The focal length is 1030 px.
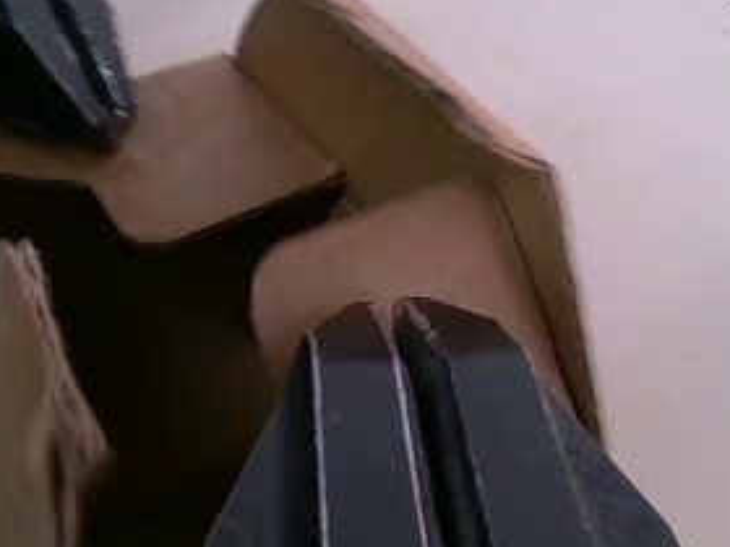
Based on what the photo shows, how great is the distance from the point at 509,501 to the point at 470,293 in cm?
5.3

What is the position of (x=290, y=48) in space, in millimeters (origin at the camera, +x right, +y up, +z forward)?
(-11, 32, 145)

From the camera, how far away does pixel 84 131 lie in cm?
14.2

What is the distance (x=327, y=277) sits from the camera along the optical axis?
0.119 meters

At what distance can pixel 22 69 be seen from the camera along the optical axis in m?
0.142

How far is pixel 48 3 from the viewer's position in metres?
0.149

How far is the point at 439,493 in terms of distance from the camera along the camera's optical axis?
0.223ft

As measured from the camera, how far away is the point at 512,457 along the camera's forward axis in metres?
0.068

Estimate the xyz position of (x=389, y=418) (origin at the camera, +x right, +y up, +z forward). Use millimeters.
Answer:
(2, -10, 71)

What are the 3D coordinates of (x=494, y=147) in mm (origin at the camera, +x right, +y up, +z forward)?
(15, 14, 119)

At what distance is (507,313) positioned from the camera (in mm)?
115

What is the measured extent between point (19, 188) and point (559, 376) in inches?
3.11

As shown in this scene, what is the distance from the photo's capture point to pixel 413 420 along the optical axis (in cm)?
7.3

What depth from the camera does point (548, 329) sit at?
0.379 feet

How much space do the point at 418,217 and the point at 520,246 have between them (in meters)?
0.013
